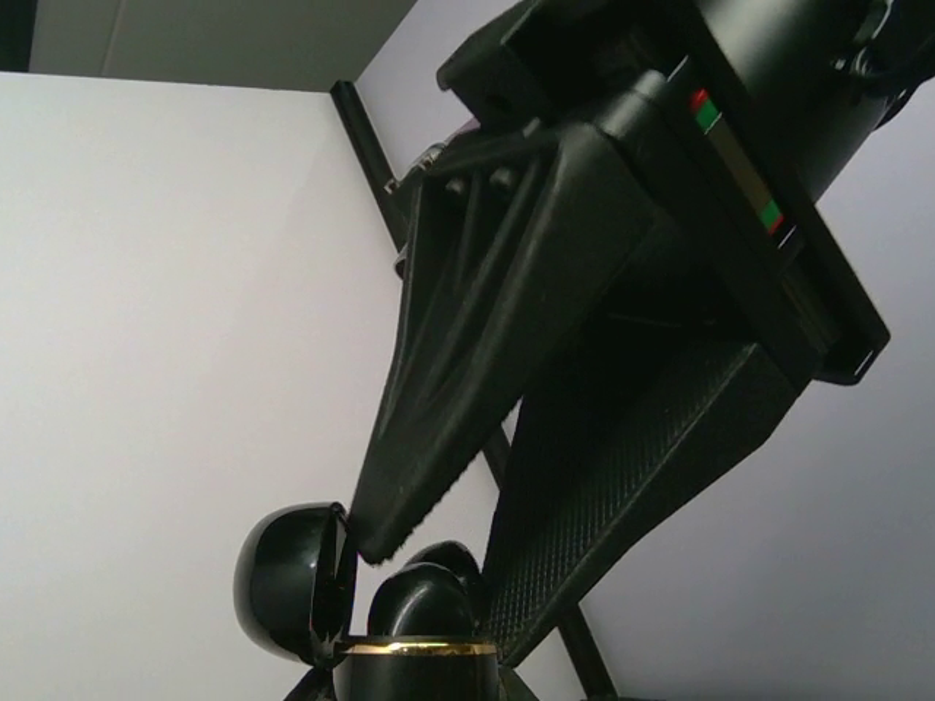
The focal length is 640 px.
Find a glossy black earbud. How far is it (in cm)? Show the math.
Position in the image: (294, 580)
Edge pixels: (295, 507), (295, 659)
Size in the image = 659 - 507 = 152 px
Actual size ≈ 2.5 cm
Depth = focal length * actual size / size in the image = 640 * 2.5 / 152 = 10.5 cm
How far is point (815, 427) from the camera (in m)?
0.605
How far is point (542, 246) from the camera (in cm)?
10.6
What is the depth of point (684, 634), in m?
0.763
